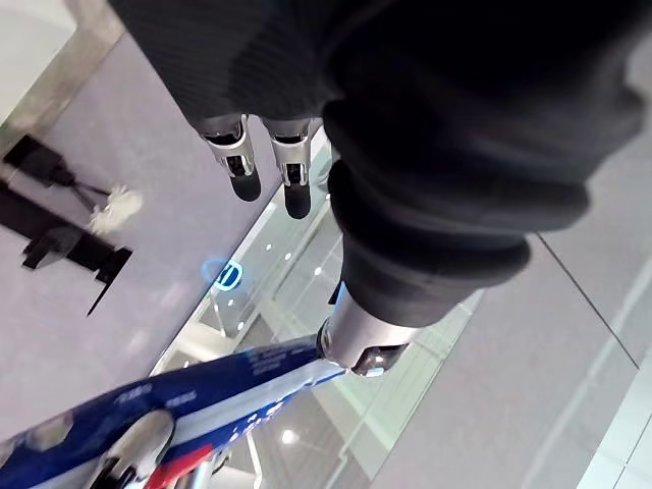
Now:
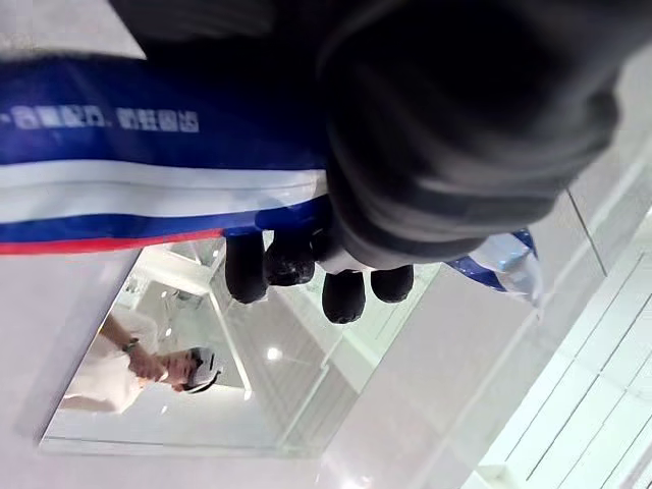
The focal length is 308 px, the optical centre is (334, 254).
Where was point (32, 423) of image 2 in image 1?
hidden
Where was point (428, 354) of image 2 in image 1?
[442, 441]
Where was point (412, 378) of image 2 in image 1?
[425, 469]
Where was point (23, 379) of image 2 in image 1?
hidden
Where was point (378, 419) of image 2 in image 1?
out of view
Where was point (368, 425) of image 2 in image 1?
out of view
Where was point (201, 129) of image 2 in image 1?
moved
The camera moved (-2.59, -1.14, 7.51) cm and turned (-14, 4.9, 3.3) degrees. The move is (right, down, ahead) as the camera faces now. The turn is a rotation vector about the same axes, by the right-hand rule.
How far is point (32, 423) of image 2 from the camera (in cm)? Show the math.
Same point in image 1: hidden, so can't triangulate
Depth by eye ~ 44.7 cm
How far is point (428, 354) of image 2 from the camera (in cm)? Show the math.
Same point in image 1: (442, 441)
Lens distortion: small
Without the rotation = (442, 441) rotated by (14, -4.9, -3.3) degrees = (411, 342)
Shift in x = 411 - 428 = -17 px
Pixels from centre = 411 - 334 = 77 px
Depth = (focal length * move right - pixels from centre * move ahead) / shift = (308 * (-2.59) - 77 * 7.51) / (-17) = (-797.72 - 578.27) / (-17) = -1375.99 / (-17) = 80.9 cm
